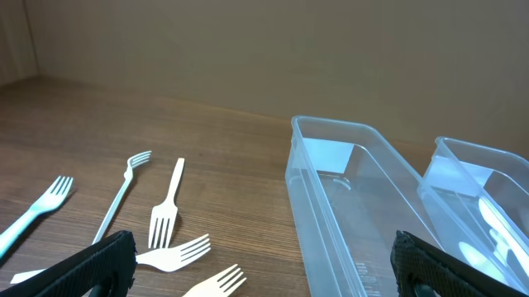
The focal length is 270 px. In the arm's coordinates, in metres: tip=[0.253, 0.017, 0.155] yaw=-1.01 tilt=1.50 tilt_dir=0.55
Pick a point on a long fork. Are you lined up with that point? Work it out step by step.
Long fork: pixel (213, 285)
Where the gripper would land, going straight down: below the image
Offset right in the image ≈ -0.019 m
Offset up in the image ≈ 0.089 m
Image right, in the arm's axes = (cos(yaw), sin(yaw)) = (cos(-1.01), sin(-1.01)) = (0.532, -0.847)
Image up, in the arm's axes = (-sin(yaw), cos(yaw)) = (0.847, 0.532)
Move = offset right × image right + offset up × image up = -0.019 × (0.532, -0.847) + 0.089 × (0.847, 0.532) = (0.065, 0.063) m
New position = tip + move = (0.253, 0.017) + (0.065, 0.063) = (0.318, 0.080) m
Length of the move = √(0.065² + 0.063²) = 0.091 m
Lined up (within 0.02 m)? 0.091 ≥ 0.02, so no
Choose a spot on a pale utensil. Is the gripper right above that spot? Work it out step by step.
Pale utensil: pixel (164, 210)
Where the gripper would land, going straight down: below the image
Offset right in the image ≈ -0.091 m
Offset up in the image ≈ 0.173 m
Image right, in the arm's axes = (cos(yaw), sin(yaw)) = (cos(-1.01), sin(-1.01)) = (0.532, -0.847)
Image up, in the arm's axes = (-sin(yaw), cos(yaw)) = (0.847, 0.532)
Move = offset right × image right + offset up × image up = -0.091 × (0.532, -0.847) + 0.173 × (0.847, 0.532) = (0.098, 0.169) m
New position = tip + move = (0.253, 0.017) + (0.098, 0.169) = (0.351, 0.186) m
Length of the move = √(0.098² + 0.169²) = 0.195 m
Lined up (within 0.02 m)? 0.195 ≥ 0.02, so no
